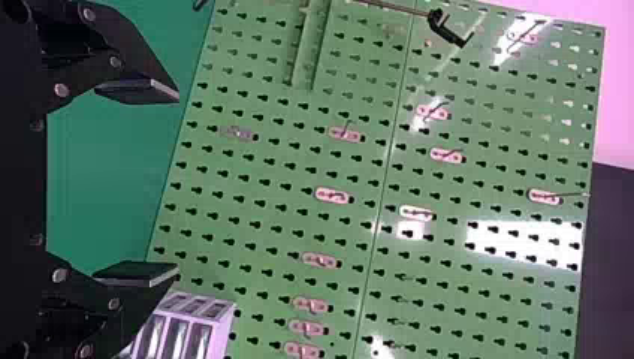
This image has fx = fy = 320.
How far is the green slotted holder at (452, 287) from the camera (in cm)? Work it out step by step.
Physical size ~ 99.6 cm
Opposite edges: (170, 174), (589, 187)
Apparent size = sqrt((589 - 170)**2 + (187 - 174)**2) = 419 px
Depth = focal length * physical size / apparent size = 320 * 99.6 / 419 = 76.1 cm
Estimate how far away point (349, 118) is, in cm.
77.2
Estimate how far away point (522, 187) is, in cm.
76.6
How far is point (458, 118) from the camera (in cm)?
78.1
